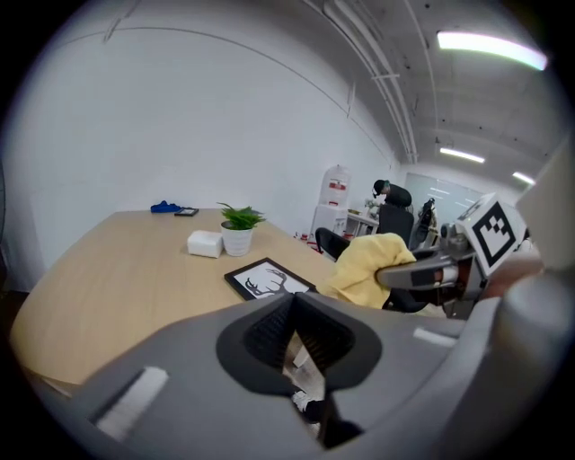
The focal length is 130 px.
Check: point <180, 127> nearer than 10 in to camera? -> nope
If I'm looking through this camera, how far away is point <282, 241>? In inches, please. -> 23.5 in
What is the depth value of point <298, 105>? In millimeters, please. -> 1018 mm
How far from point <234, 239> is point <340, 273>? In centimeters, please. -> 31.2 cm
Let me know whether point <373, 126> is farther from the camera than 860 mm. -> yep
